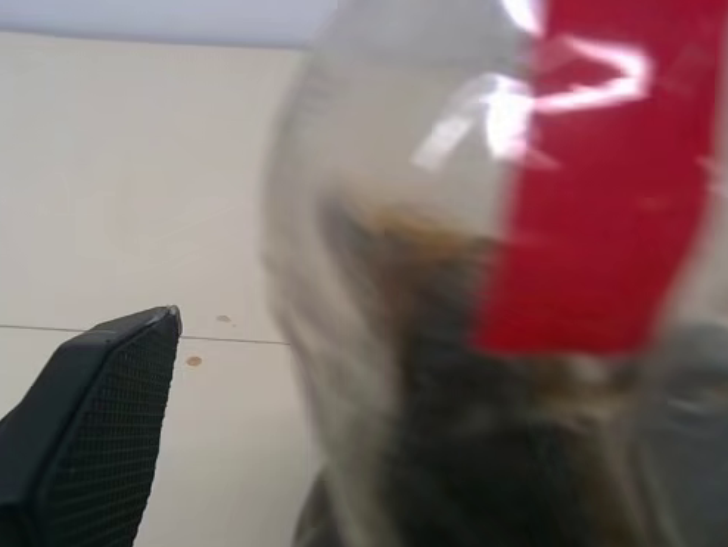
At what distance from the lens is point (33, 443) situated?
60 millimetres

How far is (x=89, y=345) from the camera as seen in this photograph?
0.07 metres

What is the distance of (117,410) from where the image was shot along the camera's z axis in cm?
7.3

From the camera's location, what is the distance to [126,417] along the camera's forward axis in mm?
75

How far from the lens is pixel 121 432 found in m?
0.07

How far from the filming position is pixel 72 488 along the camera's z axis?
62mm

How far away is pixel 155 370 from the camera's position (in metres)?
0.09

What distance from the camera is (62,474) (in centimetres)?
6.0
